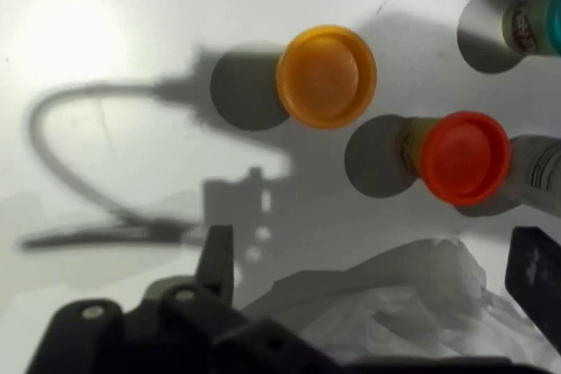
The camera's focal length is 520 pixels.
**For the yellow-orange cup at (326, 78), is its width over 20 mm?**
yes

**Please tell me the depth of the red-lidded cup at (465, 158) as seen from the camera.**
That's 28 cm.

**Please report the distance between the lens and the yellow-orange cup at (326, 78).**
26 cm.

